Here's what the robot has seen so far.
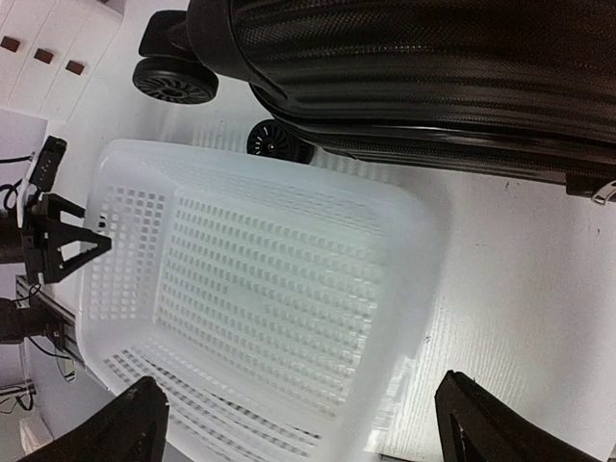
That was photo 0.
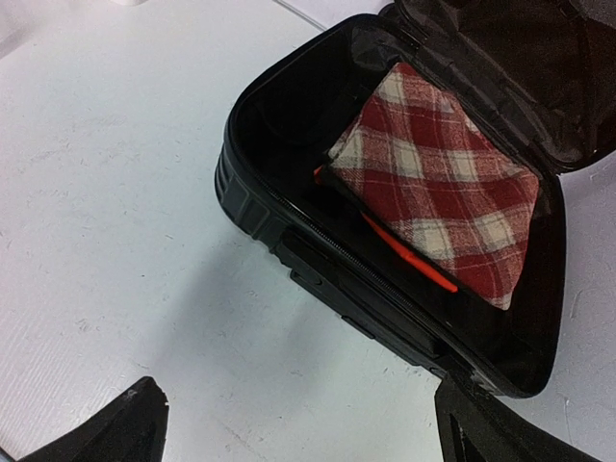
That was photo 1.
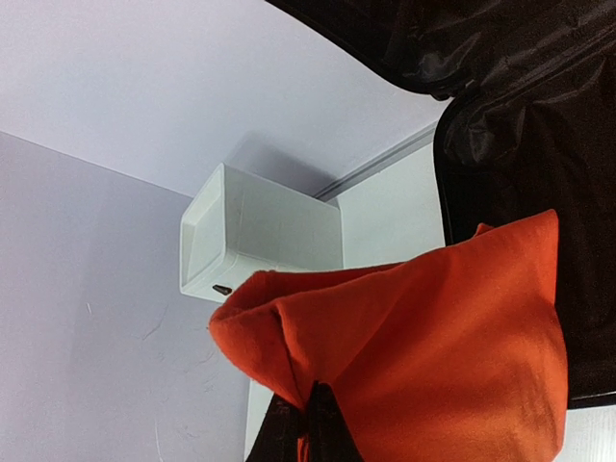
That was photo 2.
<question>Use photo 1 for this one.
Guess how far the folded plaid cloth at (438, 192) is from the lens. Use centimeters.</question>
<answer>33.5 cm</answer>
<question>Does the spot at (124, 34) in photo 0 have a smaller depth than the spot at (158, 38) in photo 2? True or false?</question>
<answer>false</answer>
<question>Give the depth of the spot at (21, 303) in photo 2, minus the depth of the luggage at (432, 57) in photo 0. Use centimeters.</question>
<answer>48.6 cm</answer>
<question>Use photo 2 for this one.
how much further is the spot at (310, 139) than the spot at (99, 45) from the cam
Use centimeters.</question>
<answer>22.6 cm</answer>
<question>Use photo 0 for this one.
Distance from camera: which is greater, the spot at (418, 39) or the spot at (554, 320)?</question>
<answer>the spot at (554, 320)</answer>
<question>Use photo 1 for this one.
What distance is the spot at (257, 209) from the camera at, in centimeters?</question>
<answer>24.2 cm</answer>
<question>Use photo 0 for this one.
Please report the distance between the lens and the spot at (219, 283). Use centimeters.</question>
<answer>35.8 cm</answer>
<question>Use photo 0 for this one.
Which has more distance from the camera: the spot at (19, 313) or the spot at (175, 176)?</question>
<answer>the spot at (19, 313)</answer>
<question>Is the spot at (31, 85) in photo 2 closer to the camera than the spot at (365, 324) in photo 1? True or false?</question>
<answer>false</answer>
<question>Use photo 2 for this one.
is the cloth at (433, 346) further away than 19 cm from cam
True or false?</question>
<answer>false</answer>
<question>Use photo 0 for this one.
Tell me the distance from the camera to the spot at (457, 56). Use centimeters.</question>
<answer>8.3 cm</answer>
